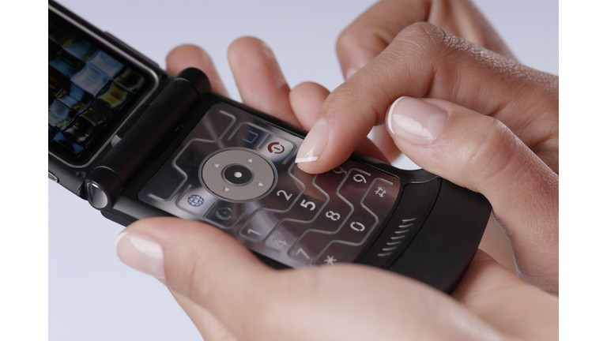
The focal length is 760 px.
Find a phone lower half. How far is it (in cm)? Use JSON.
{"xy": [301, 204], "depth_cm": 18.3}
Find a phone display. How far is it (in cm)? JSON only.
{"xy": [86, 91], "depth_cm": 19.7}
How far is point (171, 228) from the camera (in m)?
0.162
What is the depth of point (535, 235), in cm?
18.6
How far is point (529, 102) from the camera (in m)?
0.227
